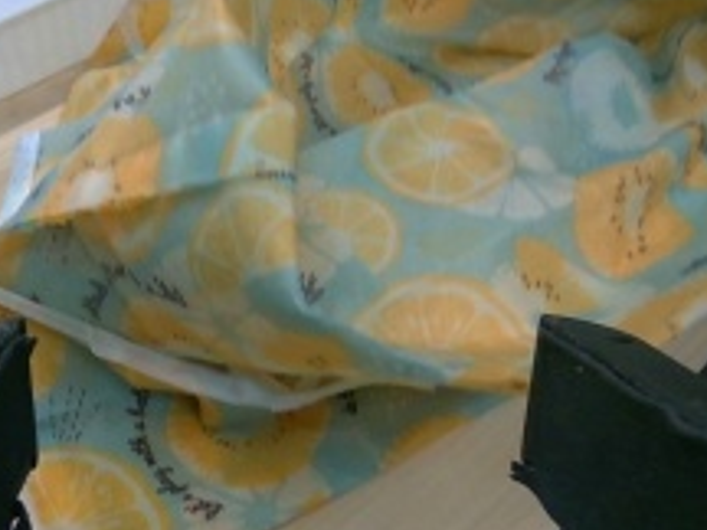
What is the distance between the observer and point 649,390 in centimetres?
8.1

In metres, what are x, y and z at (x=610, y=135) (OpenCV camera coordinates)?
(0.082, -0.042, 0.252)

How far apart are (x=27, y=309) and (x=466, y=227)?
0.131m

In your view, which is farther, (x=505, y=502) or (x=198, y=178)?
(x=505, y=502)

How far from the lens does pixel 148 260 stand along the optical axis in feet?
0.509

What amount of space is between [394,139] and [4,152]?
0.146 meters

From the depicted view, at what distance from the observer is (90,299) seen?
180 millimetres

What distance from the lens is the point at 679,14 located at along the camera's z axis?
277 mm

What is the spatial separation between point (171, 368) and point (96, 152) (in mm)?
58

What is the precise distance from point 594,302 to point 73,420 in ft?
0.497

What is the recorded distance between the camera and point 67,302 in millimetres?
183

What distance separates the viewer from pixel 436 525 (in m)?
0.200

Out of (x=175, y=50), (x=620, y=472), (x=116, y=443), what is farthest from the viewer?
(x=116, y=443)

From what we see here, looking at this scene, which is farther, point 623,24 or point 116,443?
point 623,24

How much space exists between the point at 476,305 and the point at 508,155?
0.197 feet

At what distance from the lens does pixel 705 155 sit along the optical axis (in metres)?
0.257

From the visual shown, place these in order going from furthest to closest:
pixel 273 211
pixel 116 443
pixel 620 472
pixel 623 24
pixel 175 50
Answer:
1. pixel 623 24
2. pixel 116 443
3. pixel 175 50
4. pixel 273 211
5. pixel 620 472

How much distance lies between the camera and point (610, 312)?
0.688ft

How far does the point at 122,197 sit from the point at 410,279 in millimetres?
91

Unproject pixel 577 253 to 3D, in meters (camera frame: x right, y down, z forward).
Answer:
(0.064, -0.003, 0.224)

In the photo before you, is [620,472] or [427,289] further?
[427,289]

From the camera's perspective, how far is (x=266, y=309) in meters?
0.143

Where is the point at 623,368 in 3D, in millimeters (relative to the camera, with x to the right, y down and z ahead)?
(30, 12, 87)
